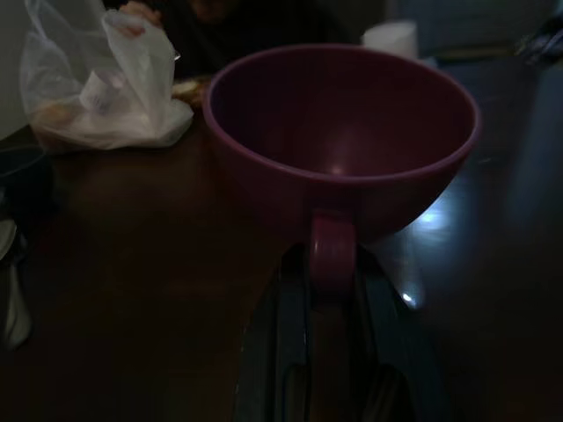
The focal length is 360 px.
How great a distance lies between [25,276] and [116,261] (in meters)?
0.078

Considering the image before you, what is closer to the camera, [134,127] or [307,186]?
[307,186]

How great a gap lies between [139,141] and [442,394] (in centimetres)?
51.3

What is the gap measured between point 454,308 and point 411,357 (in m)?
0.157

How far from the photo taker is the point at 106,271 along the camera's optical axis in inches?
11.35

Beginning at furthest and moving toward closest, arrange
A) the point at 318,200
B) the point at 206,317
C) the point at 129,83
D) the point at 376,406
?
the point at 129,83, the point at 206,317, the point at 318,200, the point at 376,406

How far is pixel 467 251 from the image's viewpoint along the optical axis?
0.778ft

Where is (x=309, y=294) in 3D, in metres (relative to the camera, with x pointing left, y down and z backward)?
(-0.006, 0.020, -0.083)

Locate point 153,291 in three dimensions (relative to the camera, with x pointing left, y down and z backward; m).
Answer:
(0.094, 0.061, -0.260)

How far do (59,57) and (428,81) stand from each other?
0.596 metres

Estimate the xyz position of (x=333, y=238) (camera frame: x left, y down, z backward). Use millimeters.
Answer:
(-13, 7, -87)

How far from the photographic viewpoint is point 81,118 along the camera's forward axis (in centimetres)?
53.5

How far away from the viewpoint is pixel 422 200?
0.328 ft

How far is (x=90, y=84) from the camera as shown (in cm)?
51.6

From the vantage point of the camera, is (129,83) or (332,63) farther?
(129,83)

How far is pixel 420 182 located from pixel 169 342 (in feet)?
0.618

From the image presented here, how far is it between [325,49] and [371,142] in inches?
1.79

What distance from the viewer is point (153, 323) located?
23.3cm

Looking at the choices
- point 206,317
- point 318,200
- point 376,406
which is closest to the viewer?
point 376,406

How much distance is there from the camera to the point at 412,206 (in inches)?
3.94

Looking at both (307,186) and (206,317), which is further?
(206,317)

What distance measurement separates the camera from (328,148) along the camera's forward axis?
0.563 ft

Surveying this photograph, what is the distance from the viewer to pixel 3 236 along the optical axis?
336mm
